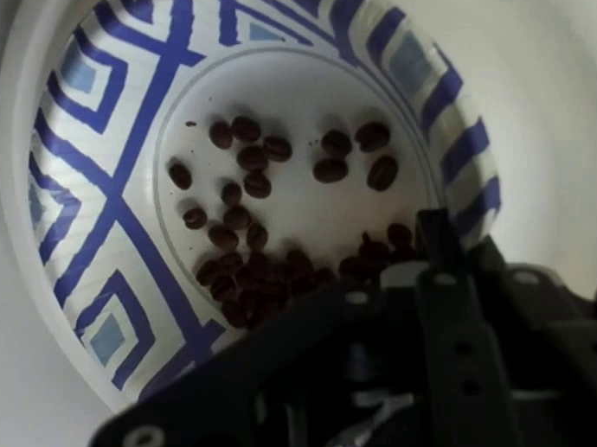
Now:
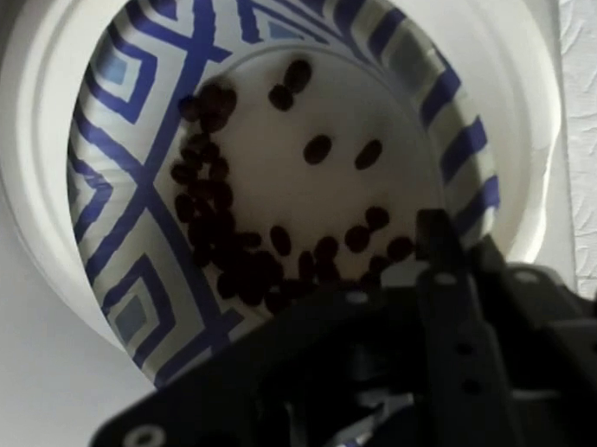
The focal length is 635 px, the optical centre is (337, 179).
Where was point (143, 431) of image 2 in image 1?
on the gripper
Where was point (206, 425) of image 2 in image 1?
on the gripper
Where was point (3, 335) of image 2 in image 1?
[20, 386]
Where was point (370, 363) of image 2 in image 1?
on the gripper
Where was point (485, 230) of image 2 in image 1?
on the gripper
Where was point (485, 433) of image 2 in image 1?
on the gripper
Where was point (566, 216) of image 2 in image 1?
out of view
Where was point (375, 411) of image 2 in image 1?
on the gripper
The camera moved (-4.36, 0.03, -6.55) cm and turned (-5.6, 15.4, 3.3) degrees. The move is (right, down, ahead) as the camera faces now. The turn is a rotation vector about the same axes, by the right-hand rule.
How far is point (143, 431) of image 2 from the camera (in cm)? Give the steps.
In image 1: it moves with the camera, so can't triangulate
Depth ≈ 8.7 cm
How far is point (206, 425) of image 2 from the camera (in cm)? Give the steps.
In image 1: it moves with the camera, so can't triangulate
Depth ≈ 8.8 cm
